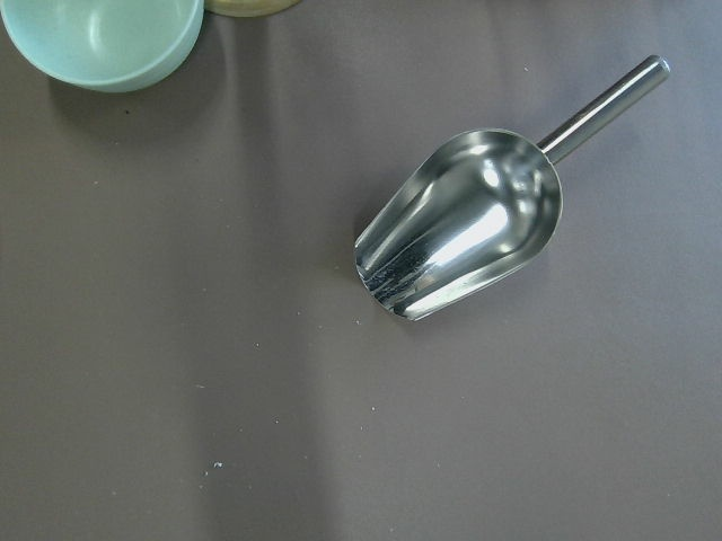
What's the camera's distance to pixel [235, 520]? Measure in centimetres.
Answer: Around 37.5 centimetres.
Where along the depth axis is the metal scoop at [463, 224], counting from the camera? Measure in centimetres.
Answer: Around 35.9 centimetres.
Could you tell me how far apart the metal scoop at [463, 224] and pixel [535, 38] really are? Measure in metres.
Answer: Around 0.157 metres.
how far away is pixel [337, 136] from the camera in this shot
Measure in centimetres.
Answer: Around 38.9 centimetres.
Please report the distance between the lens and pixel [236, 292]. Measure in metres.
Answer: Around 0.384 metres.
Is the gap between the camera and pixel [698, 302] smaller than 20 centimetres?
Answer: No.
